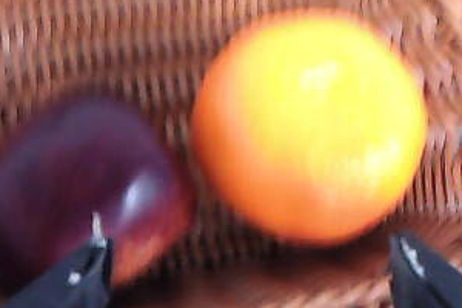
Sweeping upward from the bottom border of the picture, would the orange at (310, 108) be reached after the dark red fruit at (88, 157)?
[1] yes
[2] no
1
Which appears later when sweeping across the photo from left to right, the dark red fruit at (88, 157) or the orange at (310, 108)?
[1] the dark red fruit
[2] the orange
2
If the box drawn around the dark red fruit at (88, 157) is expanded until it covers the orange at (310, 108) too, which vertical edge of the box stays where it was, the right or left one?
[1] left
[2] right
1
